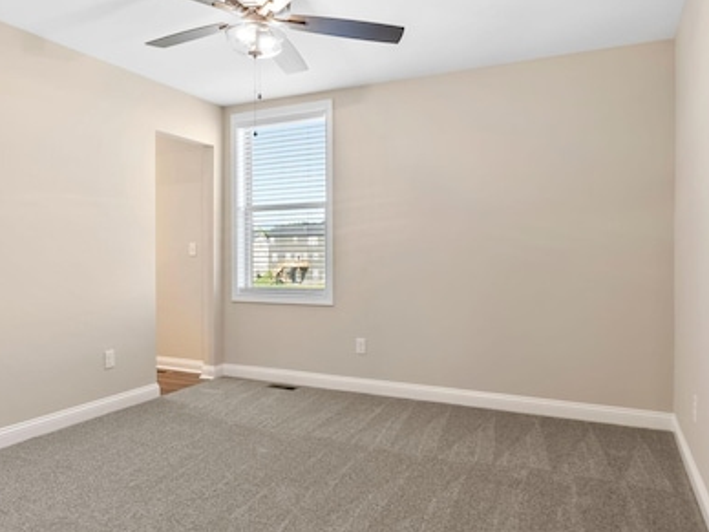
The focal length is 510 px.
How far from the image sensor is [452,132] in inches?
154

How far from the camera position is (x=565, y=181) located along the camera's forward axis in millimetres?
3615

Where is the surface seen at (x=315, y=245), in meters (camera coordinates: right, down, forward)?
(-0.36, -0.18, 4.47)

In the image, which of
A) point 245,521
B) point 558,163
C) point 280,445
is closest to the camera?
point 245,521

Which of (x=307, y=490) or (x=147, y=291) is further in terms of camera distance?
(x=147, y=291)

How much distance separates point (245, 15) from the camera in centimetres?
231

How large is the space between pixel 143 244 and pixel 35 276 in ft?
2.95

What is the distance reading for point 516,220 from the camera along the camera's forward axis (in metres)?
3.75

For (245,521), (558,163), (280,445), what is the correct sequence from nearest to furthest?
(245,521) → (280,445) → (558,163)

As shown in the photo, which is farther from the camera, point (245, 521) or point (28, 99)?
point (28, 99)

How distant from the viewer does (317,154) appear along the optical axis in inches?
174

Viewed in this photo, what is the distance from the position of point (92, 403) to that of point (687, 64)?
425cm

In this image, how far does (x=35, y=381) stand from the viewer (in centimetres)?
319

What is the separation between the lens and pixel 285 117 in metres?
4.50

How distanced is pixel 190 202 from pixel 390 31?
3.13 meters

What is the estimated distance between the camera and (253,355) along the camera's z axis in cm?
469

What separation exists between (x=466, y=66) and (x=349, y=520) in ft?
10.3

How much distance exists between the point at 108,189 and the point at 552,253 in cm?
322

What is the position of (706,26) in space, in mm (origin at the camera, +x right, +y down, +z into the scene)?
(1536, -1053, 2296)

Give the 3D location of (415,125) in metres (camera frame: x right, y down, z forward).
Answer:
(0.47, -1.11, 4.04)

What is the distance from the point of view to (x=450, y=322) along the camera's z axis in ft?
13.0

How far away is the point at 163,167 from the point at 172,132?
82 cm

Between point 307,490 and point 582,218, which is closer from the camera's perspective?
point 307,490
